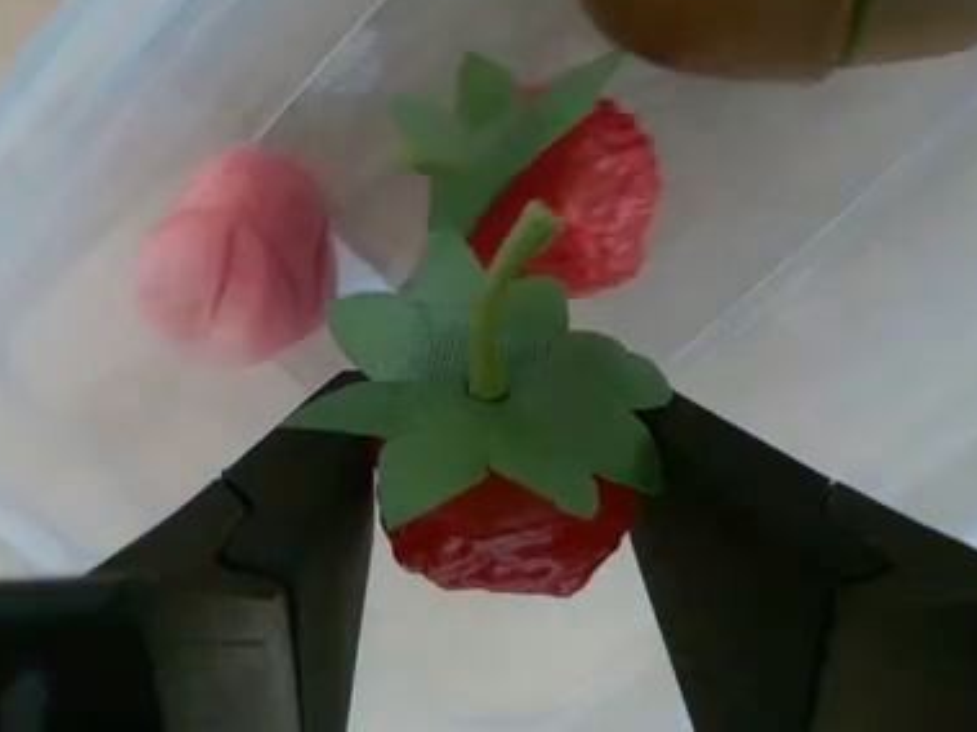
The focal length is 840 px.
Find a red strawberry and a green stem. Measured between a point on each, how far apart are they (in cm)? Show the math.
Red strawberry: at (591, 176), depth ~ 11.1 cm
Green stem: at (534, 230), depth ~ 9.6 cm
Difference in the image plane ~ 1.2 cm
Depth difference = 11.1 - 9.6 = 1.5 cm
Straight-line distance = sqrt(difference in the image plane**2 + depth difference**2) = sqrt(1.2**2 + 1.5**2) = 1.9 cm
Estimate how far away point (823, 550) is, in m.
0.063
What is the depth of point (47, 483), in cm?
15.4
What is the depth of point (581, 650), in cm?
17.2
